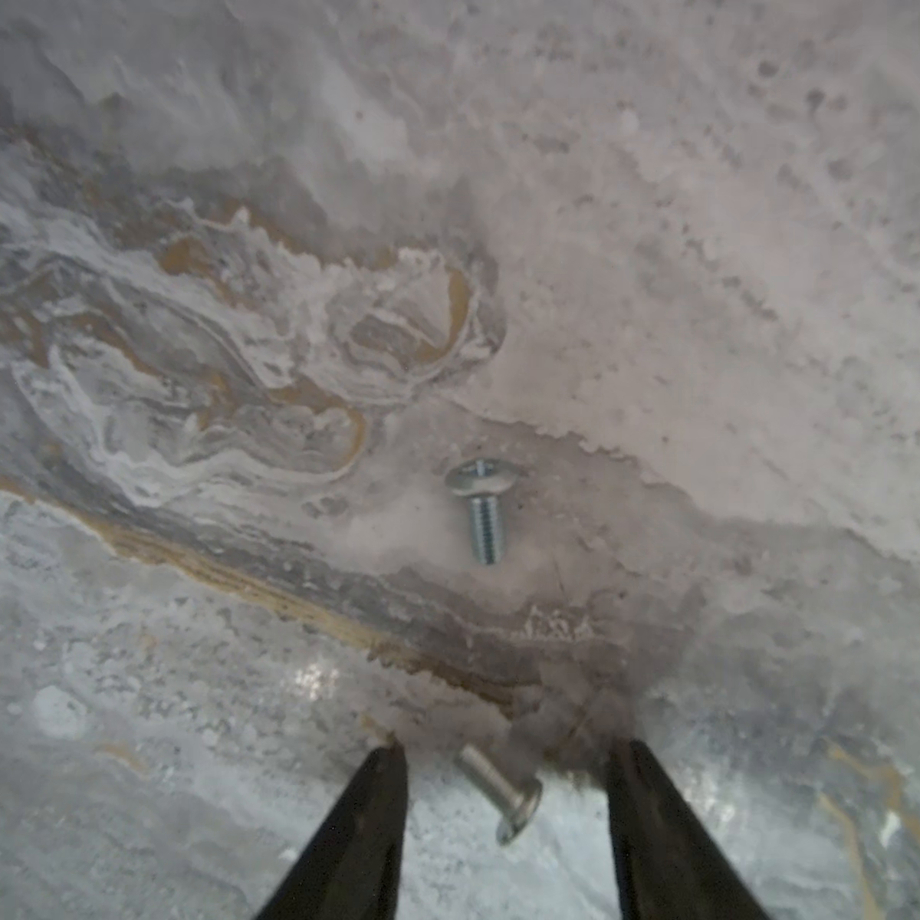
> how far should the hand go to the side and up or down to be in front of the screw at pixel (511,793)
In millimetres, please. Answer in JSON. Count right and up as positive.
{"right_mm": 1, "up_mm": -6}
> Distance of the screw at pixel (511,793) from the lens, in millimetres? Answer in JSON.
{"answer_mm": 97}
